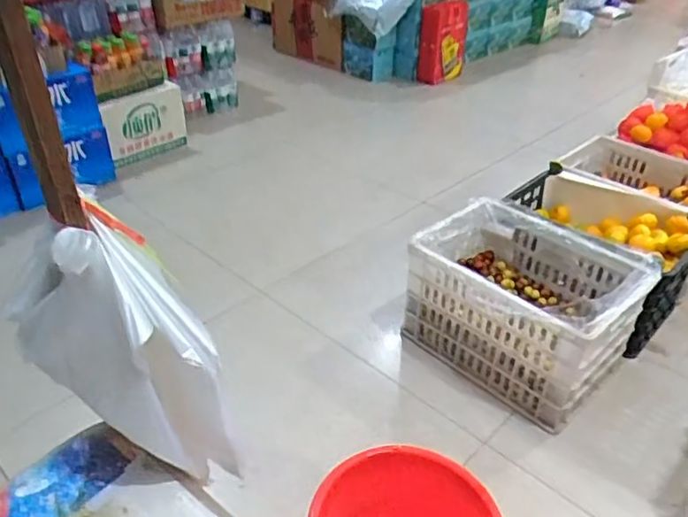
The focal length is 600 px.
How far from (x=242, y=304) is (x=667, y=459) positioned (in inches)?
44.20

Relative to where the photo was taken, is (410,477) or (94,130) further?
(94,130)

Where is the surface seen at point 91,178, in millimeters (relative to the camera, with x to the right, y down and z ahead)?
(-1045, -331, 2474)

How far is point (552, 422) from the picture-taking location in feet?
4.54

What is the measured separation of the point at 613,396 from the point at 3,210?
2.13 metres

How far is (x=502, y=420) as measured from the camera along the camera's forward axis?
137.7 cm

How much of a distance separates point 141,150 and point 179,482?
7.178 ft

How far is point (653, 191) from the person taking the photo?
195.4 cm

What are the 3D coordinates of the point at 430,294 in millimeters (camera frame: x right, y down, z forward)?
(224, 93, 1553)

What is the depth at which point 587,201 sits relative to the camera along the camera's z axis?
1.88m

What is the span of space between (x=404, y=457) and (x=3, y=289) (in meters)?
1.50

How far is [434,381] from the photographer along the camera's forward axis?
4.861ft

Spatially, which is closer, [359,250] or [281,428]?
[281,428]

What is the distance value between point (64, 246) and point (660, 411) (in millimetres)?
1383

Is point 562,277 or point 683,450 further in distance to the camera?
point 562,277

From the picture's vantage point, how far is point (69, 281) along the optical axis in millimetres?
584

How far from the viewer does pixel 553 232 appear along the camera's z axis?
156.9 centimetres

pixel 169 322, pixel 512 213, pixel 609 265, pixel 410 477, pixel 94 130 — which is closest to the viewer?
pixel 169 322

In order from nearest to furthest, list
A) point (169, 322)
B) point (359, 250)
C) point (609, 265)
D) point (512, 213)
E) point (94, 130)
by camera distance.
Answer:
point (169, 322)
point (609, 265)
point (512, 213)
point (359, 250)
point (94, 130)

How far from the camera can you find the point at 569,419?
4.568ft

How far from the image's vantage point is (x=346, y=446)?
1329mm

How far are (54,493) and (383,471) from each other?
0.53 metres

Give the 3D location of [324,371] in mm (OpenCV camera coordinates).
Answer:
(-47, 279, 1481)
